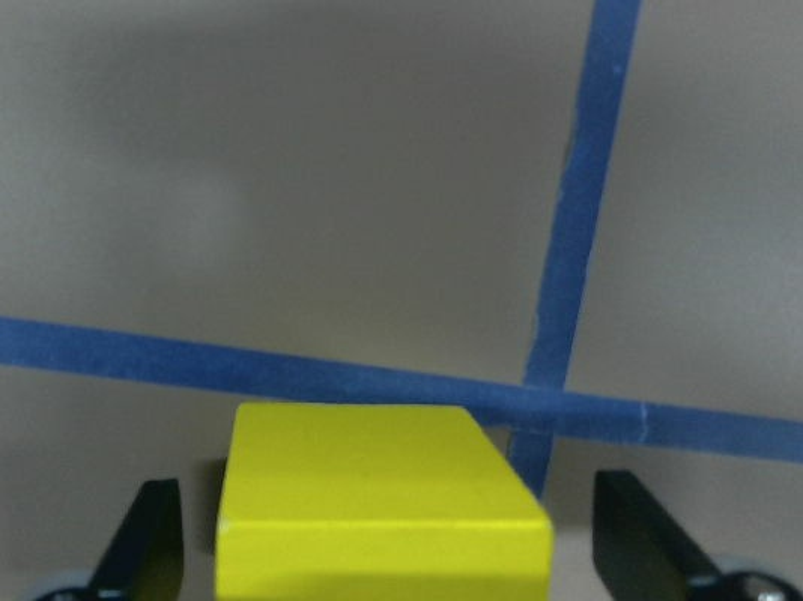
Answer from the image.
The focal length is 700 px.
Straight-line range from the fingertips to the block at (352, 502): 59mm.
